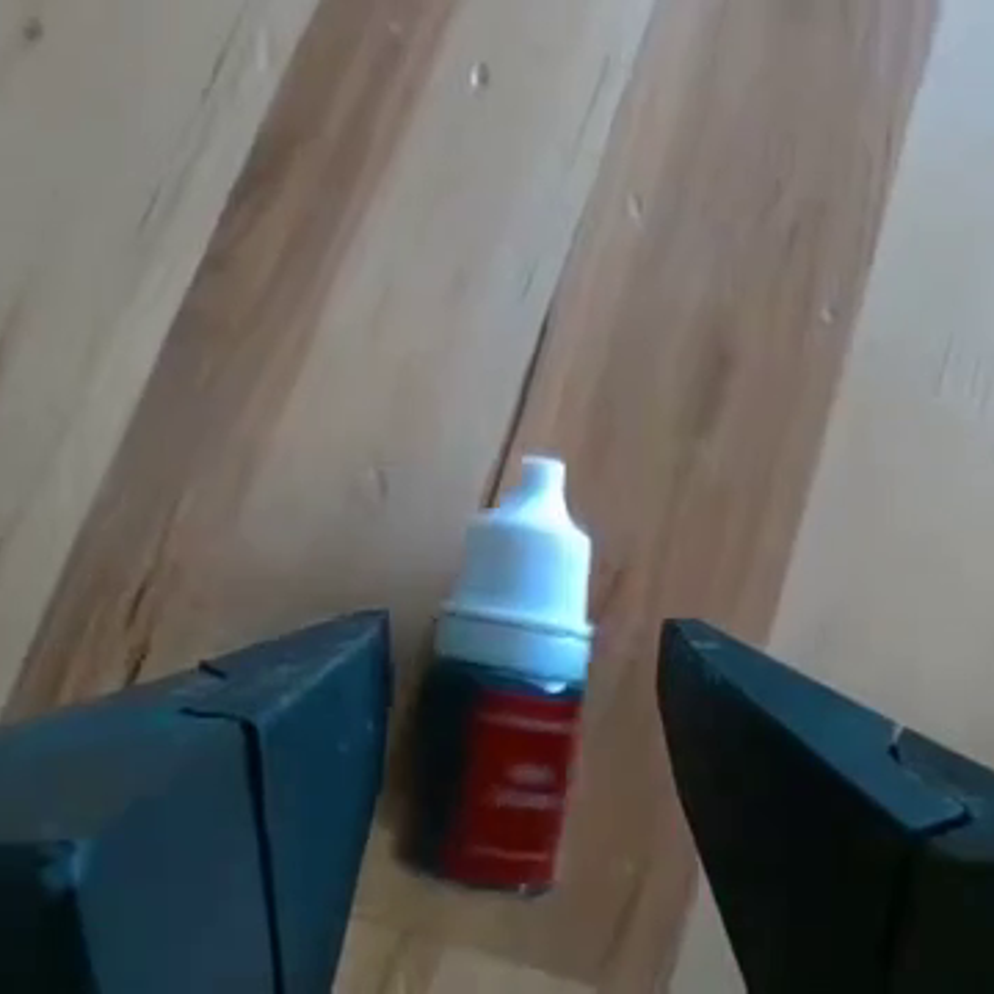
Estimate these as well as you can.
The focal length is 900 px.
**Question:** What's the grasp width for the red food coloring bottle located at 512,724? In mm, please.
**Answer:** 17 millimetres

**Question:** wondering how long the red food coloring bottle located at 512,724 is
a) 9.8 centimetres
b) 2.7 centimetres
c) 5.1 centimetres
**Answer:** c) 5.1 centimetres

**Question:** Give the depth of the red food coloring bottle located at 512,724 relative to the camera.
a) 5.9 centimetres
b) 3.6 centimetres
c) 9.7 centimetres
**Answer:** c) 9.7 centimetres

